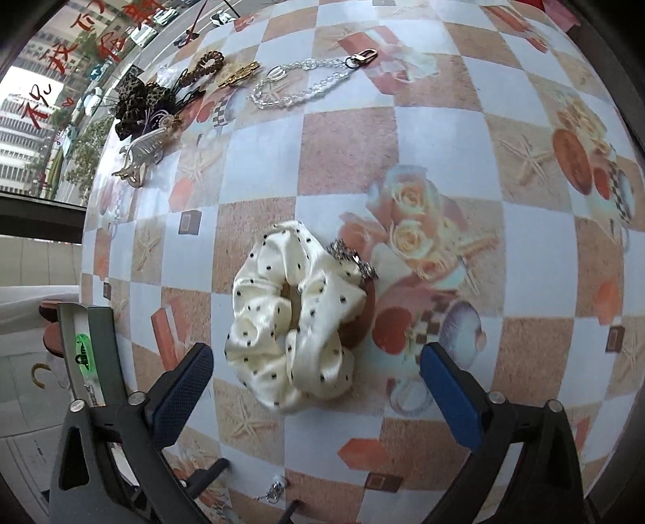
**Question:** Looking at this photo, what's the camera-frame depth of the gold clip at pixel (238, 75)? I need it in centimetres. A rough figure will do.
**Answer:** roughly 17 cm

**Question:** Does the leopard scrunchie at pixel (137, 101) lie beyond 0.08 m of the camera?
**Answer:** yes

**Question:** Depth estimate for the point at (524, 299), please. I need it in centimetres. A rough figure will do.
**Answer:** roughly 11 cm

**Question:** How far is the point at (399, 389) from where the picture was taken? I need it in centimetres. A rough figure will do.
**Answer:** roughly 13 cm

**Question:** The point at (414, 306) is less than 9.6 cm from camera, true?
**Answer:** no

